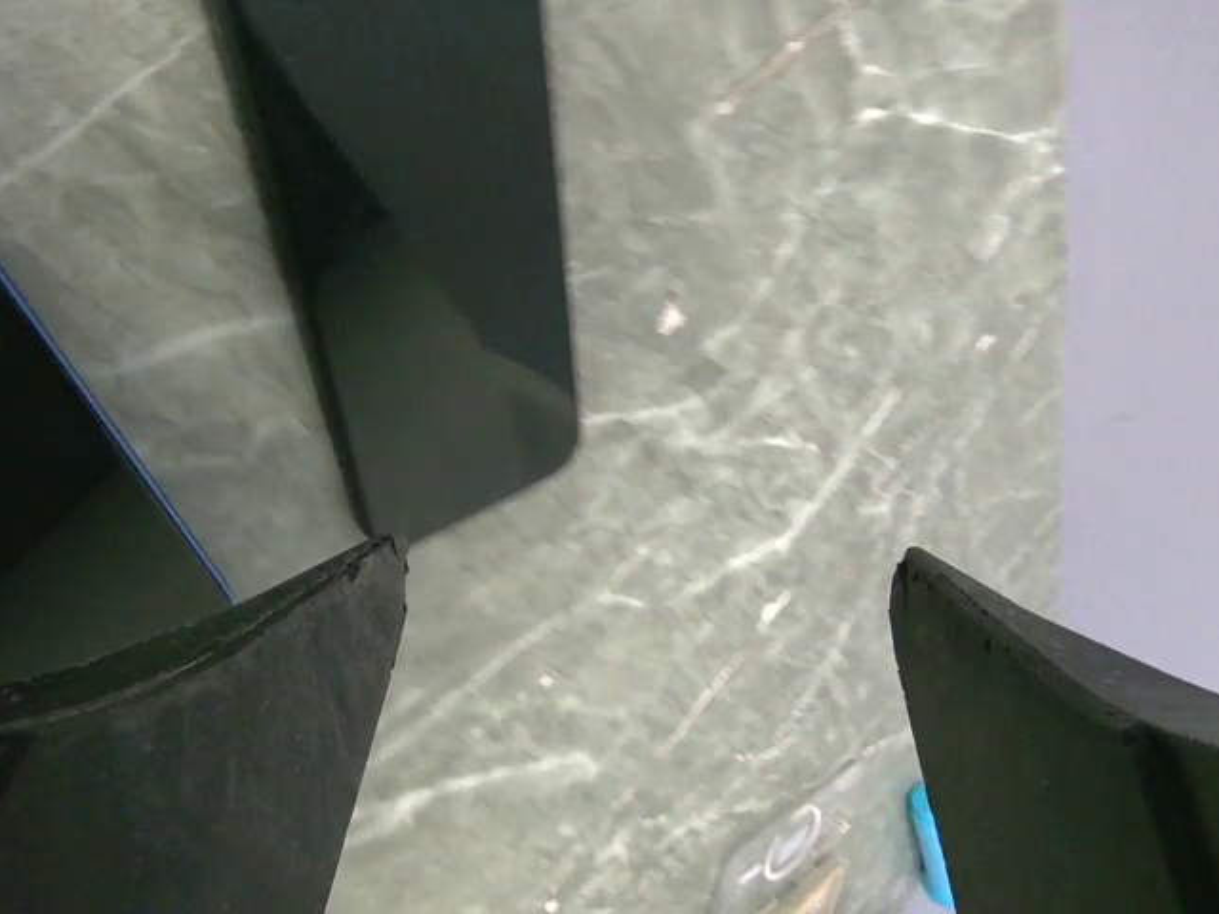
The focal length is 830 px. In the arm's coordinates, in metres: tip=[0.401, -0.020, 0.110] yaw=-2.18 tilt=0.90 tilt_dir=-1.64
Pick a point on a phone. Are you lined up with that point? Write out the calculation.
Phone: pixel (389, 86)
Spot straight below the gripper: (389, 415)
Offset right in the image ≈ 0.010 m
Offset up in the image ≈ 0.075 m
Image right, in the arm's axes = (cos(yaw), sin(yaw)) = (cos(-2.18), sin(-2.18)) = (-0.572, -0.820)
Image up, in the arm's axes = (-sin(yaw), cos(yaw)) = (0.820, -0.572)
Move = offset right × image right + offset up × image up = 0.010 × (-0.572, -0.820) + 0.075 × (0.820, -0.572) = (0.056, -0.051) m
Target = tip + move = (0.401, -0.020) + (0.056, -0.051) = (0.457, -0.071) m
Distance to move = √(0.056² + (-0.051)²) = 0.076 m
Lined up (within 0.02 m)? 0.076 ≥ 0.02, so no
